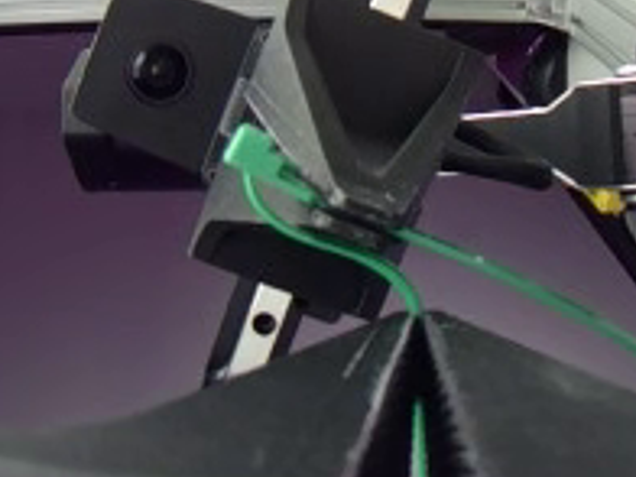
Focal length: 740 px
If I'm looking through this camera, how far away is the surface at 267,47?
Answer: 16.2 centimetres
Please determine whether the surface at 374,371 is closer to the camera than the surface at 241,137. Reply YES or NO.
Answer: YES
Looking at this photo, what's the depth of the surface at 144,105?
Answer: 20.2 centimetres
